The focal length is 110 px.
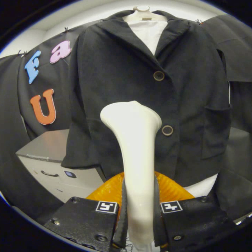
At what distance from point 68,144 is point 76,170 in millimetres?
98

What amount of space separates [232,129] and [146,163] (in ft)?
2.991

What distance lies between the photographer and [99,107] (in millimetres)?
221

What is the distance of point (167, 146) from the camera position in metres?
0.228

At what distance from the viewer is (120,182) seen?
0.358 feet

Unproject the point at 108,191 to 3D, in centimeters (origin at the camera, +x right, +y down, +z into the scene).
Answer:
(-1.9, 7.2, 9.1)

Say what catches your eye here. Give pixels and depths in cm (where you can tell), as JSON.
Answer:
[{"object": "pale hanger", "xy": [143, 12]}, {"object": "jacket", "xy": [145, 97], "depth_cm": 21.3}]

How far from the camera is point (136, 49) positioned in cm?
16.5

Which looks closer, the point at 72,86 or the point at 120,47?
the point at 120,47

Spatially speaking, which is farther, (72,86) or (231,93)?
(231,93)

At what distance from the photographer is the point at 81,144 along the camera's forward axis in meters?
0.299

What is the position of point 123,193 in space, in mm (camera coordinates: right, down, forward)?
(-5, 73, 88)

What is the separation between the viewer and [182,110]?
218mm

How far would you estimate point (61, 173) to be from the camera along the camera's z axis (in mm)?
320

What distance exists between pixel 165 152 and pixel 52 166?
0.370 m

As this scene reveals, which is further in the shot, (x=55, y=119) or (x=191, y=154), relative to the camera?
(x=55, y=119)

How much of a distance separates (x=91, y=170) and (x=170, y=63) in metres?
0.369

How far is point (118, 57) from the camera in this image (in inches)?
7.52
